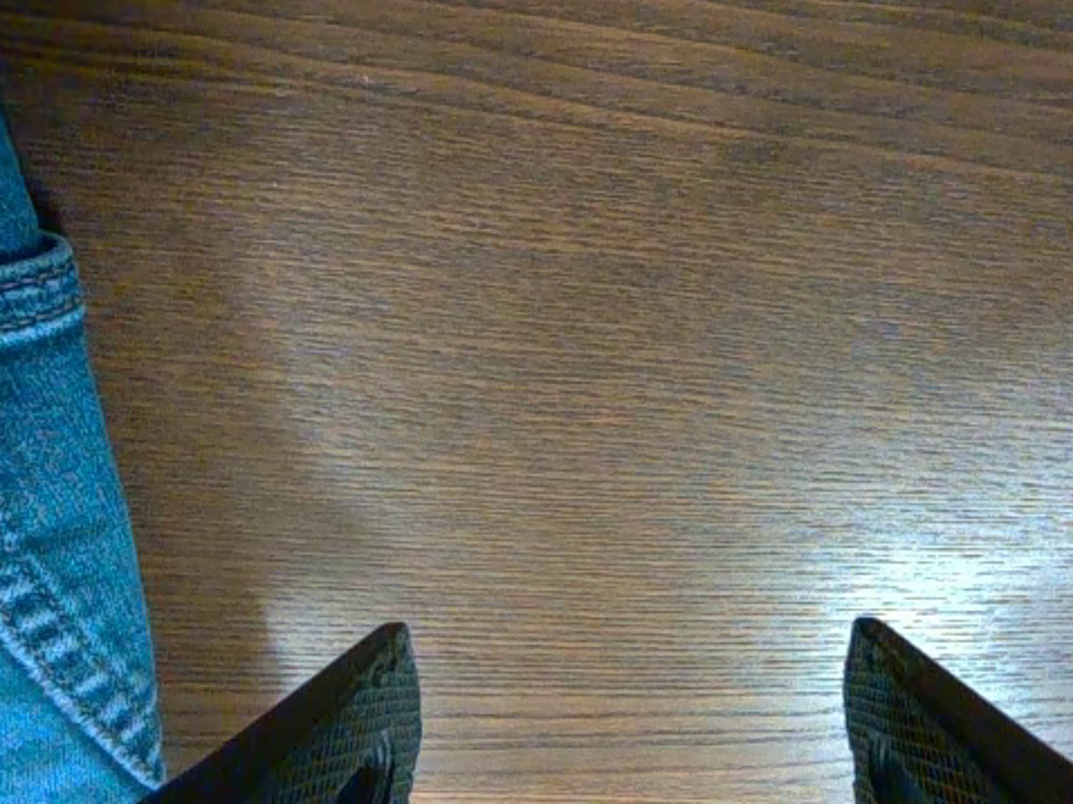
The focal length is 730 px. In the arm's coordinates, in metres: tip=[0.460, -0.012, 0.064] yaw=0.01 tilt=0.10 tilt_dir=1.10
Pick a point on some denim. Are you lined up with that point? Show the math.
Denim: pixel (39, 728)
Spot straight below the gripper: (619, 435)
Error right in the image ≈ -0.118 m
Error up in the image ≈ -0.051 m
Image right, in the arm's axes = (cos(yaw), sin(yaw)) = (cos(0.01), sin(0.01)) = (1.000, 0.010)
Image up, in the arm's axes = (-sin(yaw), cos(yaw)) = (-0.010, 1.000)
Move = error right · image right + error up · image up = -0.118 · (1.000, 0.010) + (-0.051) · (-0.010, 1.000) = (-0.117, -0.052) m
Target = tip + move = (0.460, -0.012) + (-0.117, -0.052) = (0.343, -0.064) m
Distance to move = √((-0.117)² + (-0.052)²) = 0.128 m
Lined up (within 0.02 m)? 0.128 ≥ 0.02, so no
